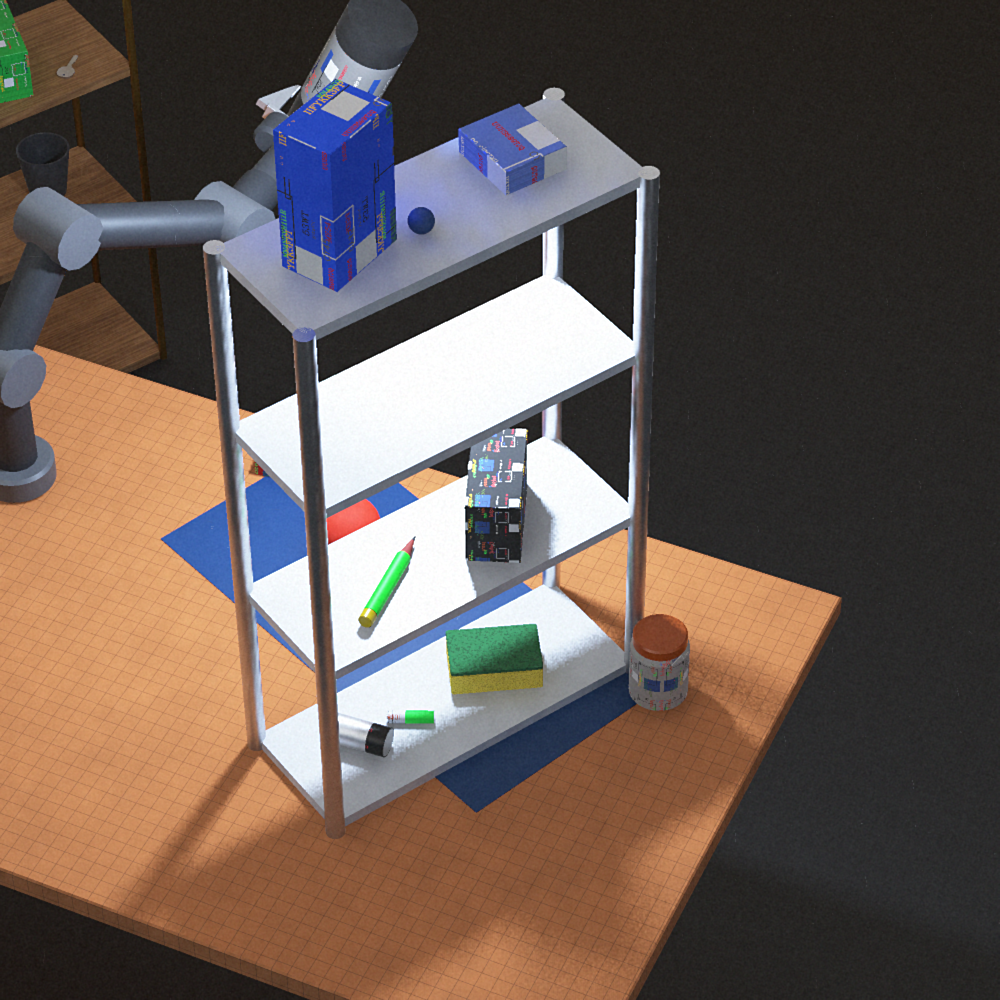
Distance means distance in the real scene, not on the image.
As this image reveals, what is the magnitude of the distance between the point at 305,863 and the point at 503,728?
26.9 cm

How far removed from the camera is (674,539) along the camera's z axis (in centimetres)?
463.6

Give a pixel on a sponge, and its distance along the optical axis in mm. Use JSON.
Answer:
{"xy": [494, 658], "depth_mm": 3573}

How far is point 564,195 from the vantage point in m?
3.12

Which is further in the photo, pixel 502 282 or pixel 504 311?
pixel 502 282

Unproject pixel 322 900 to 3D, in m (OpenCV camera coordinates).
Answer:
(-0.182, 0.411, 3.399)

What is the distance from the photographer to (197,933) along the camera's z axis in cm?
337.0

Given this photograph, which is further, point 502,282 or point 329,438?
point 502,282

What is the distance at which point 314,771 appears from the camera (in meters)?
3.51

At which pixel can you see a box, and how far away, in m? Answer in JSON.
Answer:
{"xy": [512, 149], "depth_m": 3.124}

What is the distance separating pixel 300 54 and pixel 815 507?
1.32 metres

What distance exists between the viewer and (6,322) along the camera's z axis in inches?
145.31

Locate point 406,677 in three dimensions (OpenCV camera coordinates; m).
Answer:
(-0.102, 0.193, 3.603)

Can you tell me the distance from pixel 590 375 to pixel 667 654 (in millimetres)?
384

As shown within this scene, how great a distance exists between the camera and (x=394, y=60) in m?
3.87

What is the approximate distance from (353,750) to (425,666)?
0.14 m

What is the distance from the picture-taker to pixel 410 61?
17.822 ft

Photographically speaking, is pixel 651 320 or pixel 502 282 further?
pixel 502 282

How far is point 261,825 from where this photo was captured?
3472 millimetres
